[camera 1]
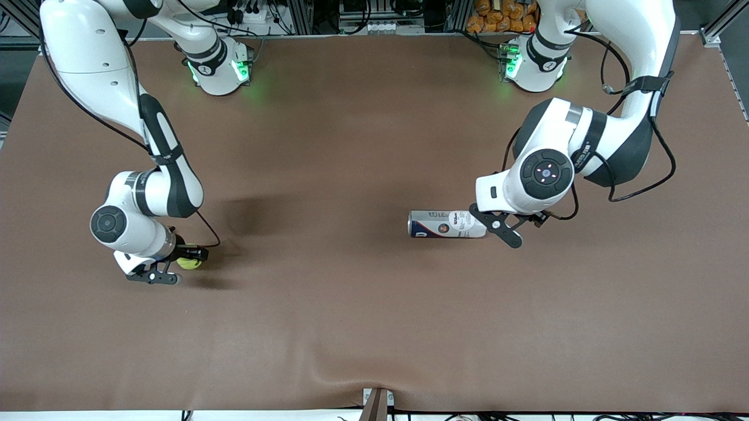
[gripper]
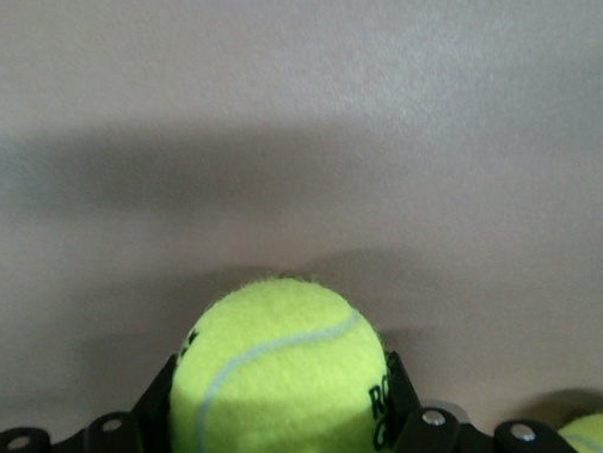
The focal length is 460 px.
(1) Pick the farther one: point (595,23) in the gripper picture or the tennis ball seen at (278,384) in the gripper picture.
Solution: point (595,23) in the gripper picture
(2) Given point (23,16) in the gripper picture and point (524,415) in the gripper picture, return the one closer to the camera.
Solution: point (23,16) in the gripper picture
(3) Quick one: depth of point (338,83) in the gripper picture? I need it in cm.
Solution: 15.1
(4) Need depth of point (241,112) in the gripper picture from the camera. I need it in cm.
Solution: 15.3
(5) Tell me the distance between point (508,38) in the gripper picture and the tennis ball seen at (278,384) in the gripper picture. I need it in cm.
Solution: 13.0
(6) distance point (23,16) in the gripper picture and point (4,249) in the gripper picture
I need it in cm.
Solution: 7.8
